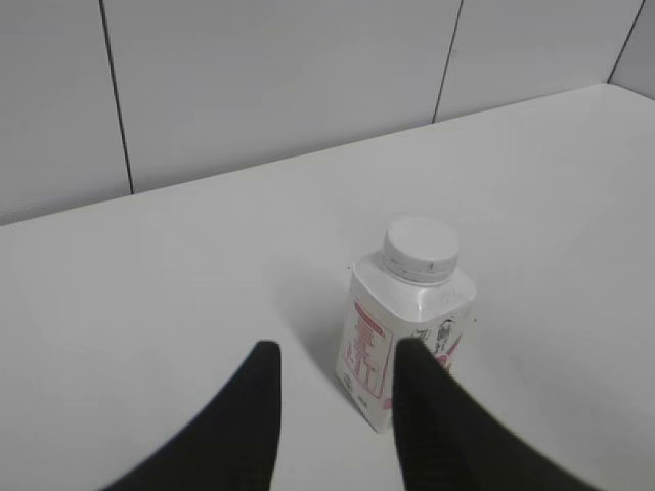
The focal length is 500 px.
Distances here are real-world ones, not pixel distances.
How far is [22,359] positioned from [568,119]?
2.298 feet

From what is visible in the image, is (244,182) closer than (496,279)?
No

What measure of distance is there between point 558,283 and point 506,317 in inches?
2.80

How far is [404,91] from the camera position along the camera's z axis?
2.047 ft

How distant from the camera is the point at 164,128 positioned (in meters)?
0.48

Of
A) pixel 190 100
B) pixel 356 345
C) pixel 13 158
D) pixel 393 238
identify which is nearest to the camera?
pixel 393 238

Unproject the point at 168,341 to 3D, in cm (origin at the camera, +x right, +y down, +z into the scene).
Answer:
(-11.1, 7.8, 35.1)

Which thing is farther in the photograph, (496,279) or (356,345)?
(496,279)

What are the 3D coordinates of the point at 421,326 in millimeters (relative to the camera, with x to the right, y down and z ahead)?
(48, 50, 259)

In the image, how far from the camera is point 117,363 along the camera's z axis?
333mm

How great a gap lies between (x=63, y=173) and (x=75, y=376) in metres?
0.21

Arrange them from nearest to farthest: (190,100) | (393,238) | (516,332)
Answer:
(393,238) → (516,332) → (190,100)

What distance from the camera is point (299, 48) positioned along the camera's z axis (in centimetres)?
51.4

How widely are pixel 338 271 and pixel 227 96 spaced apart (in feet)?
0.70

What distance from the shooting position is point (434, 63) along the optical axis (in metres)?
0.62

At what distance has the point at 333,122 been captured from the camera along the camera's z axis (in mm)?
589

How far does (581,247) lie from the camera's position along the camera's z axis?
1.560ft

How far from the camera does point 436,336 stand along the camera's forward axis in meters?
0.27

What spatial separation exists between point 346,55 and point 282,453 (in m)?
0.41

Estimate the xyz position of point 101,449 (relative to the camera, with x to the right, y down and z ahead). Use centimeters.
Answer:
(-12.7, 12.5, 28.7)

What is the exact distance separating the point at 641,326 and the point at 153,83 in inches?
17.98

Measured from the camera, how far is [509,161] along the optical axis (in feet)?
1.97

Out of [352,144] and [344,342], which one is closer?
[344,342]
